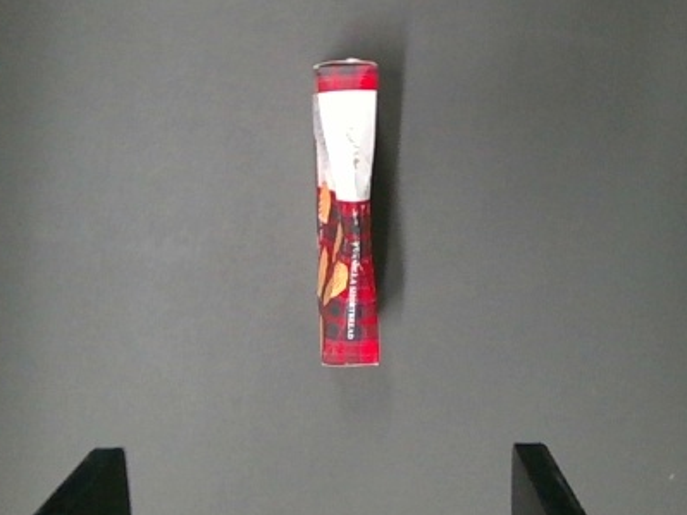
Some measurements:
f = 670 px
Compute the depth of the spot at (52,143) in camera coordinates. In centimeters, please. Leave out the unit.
54.1

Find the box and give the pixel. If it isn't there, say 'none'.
(346,231)

